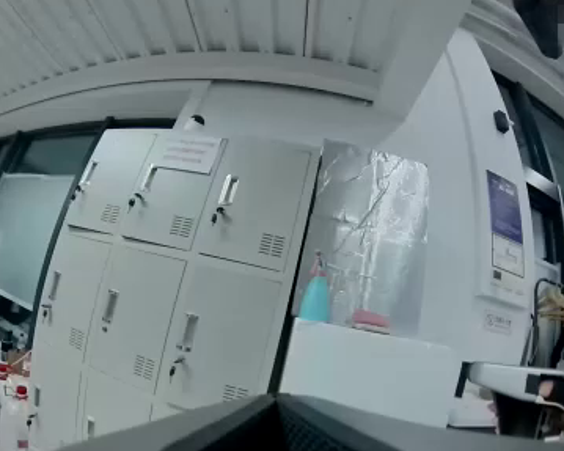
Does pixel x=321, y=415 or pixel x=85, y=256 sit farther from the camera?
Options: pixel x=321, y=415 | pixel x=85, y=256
pixel x=85, y=256
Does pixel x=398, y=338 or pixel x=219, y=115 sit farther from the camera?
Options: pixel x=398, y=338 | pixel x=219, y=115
pixel x=219, y=115
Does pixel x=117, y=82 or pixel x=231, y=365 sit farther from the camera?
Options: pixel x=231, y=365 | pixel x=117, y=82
pixel x=117, y=82
